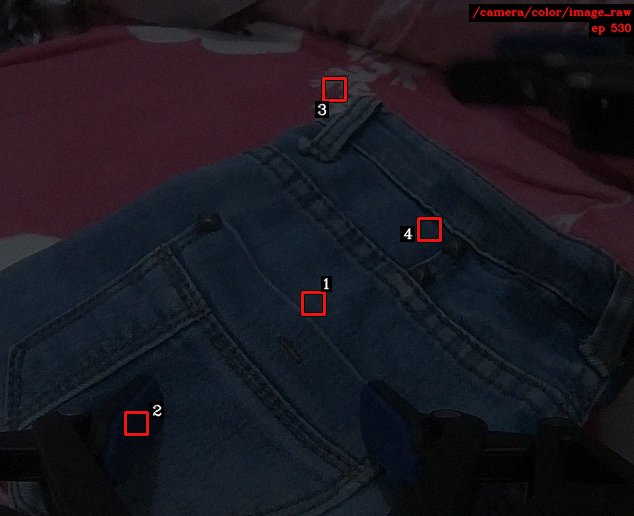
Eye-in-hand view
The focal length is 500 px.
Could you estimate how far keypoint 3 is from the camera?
0.372m
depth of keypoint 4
0.211m
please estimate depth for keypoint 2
0.113m
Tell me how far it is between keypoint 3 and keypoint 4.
0.203m
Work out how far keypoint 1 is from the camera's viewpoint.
0.179m
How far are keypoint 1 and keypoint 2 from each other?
0.082m
